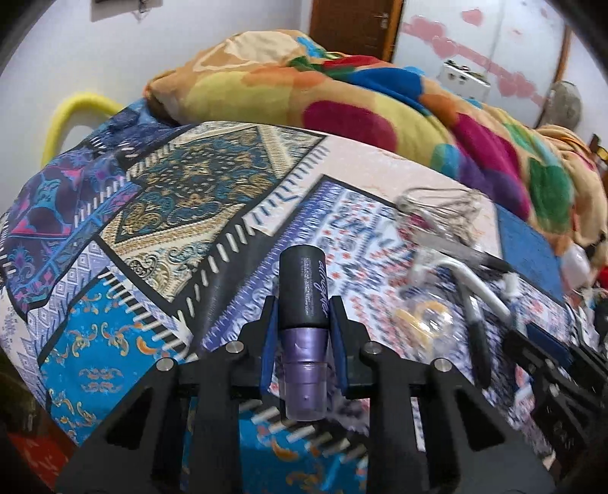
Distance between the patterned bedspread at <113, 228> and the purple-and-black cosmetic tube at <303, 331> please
18.6 cm
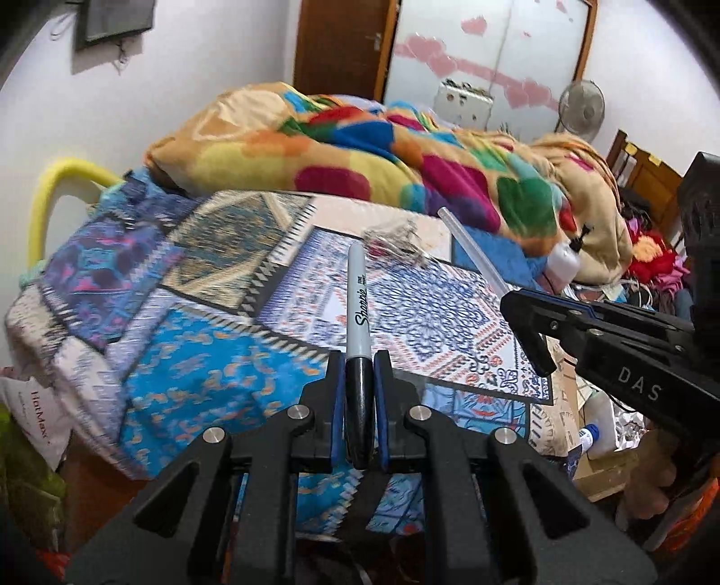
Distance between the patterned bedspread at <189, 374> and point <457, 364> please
25.9 cm
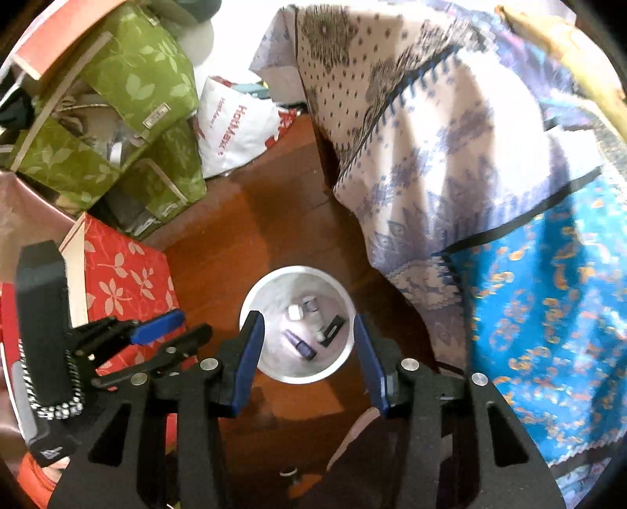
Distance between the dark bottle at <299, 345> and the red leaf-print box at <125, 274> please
43.3 cm
